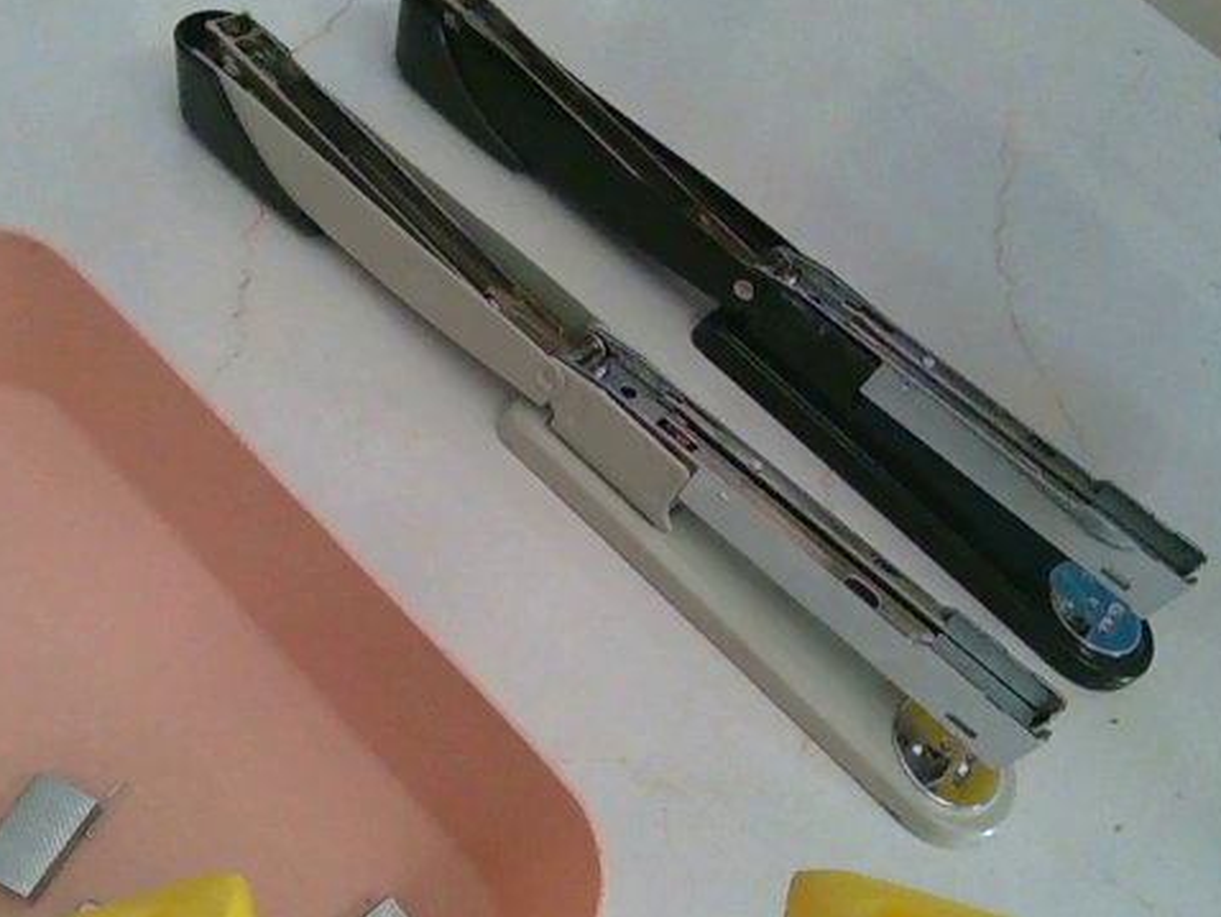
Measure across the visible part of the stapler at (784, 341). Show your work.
True size ≈ 27.7 cm
Edges: (396, 39), (1148, 625)
Apparent size = √((1148 - 396)² + (625 - 39)²) = 953 px
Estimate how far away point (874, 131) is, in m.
0.38
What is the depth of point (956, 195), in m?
0.37
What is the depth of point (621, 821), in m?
0.21
